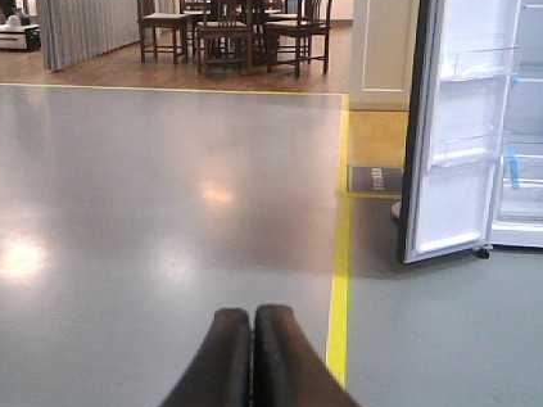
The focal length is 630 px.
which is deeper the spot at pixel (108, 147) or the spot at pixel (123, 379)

The spot at pixel (108, 147)

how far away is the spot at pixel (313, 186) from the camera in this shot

2.98 m

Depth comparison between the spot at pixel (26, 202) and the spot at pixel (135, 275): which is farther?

The spot at pixel (26, 202)

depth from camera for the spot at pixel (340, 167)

3.26 m

